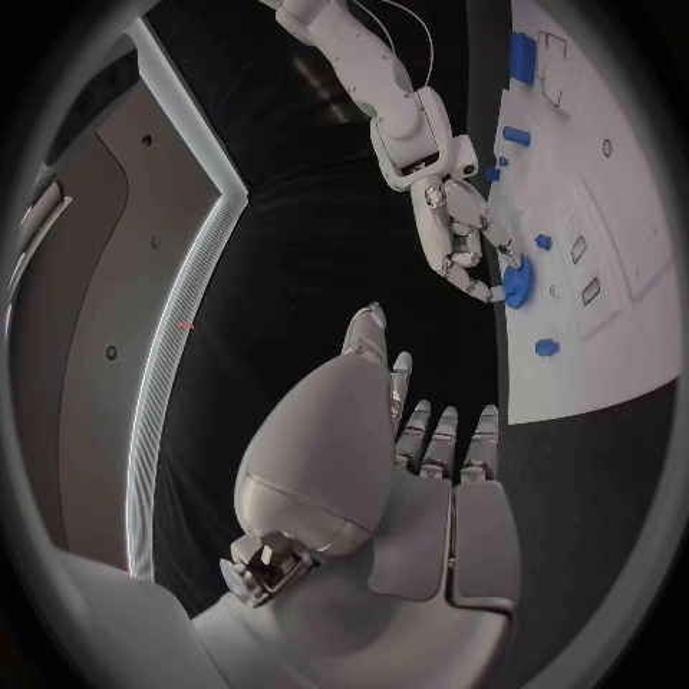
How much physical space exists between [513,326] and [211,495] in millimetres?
1266

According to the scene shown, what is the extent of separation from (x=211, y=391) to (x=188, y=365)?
1.175ft

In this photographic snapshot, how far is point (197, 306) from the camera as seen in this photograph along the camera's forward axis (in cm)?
121.6

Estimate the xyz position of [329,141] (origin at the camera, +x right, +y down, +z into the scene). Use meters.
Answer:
(-0.116, -1.051, 1.002)

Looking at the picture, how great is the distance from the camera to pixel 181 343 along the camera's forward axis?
113.8 centimetres

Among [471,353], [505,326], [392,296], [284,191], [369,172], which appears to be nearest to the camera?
[505,326]

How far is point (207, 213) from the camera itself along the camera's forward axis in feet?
3.928

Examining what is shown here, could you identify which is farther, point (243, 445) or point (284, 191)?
point (284, 191)

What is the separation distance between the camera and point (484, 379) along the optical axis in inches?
21.09

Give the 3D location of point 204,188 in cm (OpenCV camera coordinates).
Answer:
(-111.7, -98.4, 110.8)

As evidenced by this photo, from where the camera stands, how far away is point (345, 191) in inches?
40.46

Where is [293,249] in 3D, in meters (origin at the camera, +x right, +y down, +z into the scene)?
(-0.298, -0.428, 1.016)

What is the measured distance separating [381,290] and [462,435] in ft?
1.687

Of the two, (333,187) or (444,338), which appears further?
(333,187)

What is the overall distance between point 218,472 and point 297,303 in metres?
0.796

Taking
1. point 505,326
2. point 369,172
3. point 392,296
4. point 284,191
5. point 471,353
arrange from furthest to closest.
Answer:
point 284,191 > point 369,172 > point 392,296 > point 471,353 > point 505,326

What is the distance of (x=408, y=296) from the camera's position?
0.717 m

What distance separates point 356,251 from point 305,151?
838 millimetres

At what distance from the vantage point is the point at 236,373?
0.912m

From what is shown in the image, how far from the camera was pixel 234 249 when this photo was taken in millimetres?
1258

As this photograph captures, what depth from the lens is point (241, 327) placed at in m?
0.981

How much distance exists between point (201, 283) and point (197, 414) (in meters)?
0.790

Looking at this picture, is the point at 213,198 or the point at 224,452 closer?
the point at 224,452
